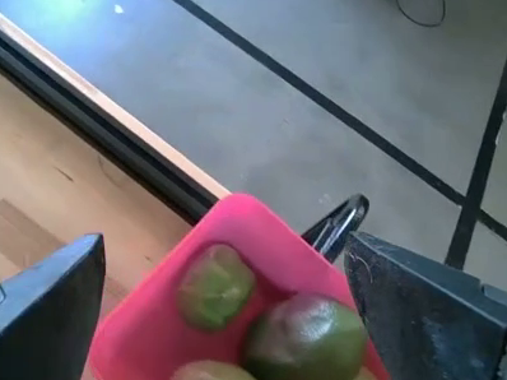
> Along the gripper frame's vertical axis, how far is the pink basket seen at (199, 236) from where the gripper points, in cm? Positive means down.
5.7
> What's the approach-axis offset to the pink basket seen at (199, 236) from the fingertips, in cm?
11.2
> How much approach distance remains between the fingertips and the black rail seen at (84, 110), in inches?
8.0
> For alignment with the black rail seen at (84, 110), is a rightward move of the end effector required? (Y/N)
N
